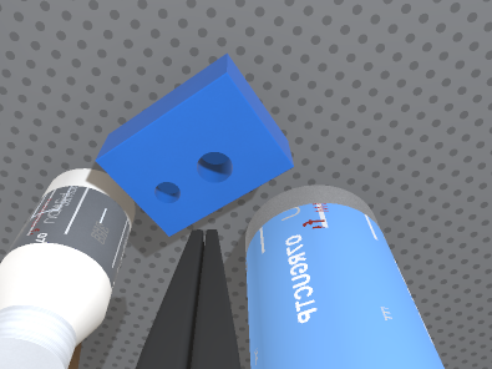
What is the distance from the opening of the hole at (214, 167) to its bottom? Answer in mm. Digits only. 15
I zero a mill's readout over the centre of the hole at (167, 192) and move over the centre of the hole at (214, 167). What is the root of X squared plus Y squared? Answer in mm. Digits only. 24
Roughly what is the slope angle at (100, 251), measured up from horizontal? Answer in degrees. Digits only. 90
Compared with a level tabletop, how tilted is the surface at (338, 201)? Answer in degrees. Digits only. 89
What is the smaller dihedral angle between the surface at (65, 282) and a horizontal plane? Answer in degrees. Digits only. 63
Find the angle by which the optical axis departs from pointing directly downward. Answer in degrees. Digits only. 33
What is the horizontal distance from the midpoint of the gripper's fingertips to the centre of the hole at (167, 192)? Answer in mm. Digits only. 23
